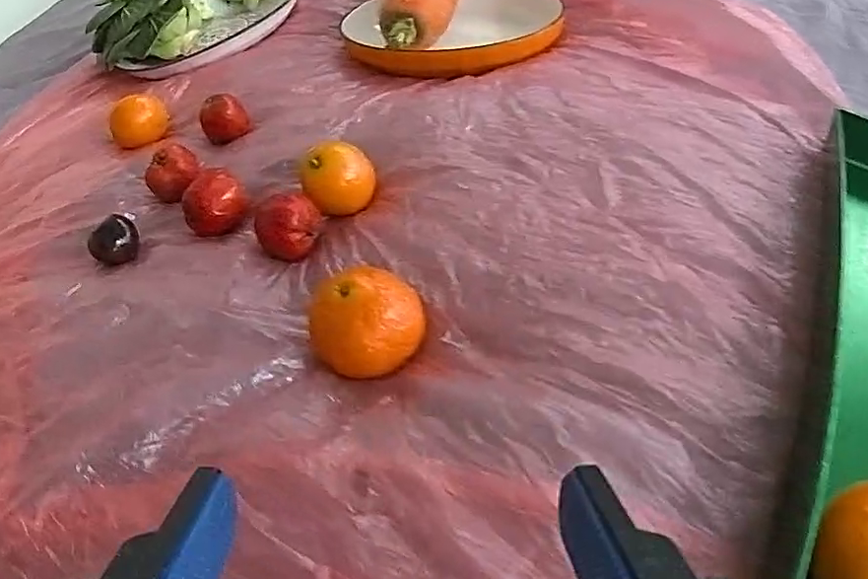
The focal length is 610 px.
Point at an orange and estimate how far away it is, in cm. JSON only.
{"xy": [367, 317], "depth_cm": 22.5}
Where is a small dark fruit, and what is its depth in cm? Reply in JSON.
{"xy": [116, 241], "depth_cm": 29.5}
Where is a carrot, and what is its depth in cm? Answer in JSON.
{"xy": [417, 9], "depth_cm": 37.9}
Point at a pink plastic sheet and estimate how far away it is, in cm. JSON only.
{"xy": [598, 214], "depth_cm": 25.8}
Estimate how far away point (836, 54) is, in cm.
36.9
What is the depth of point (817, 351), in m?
0.196
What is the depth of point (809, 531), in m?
0.138
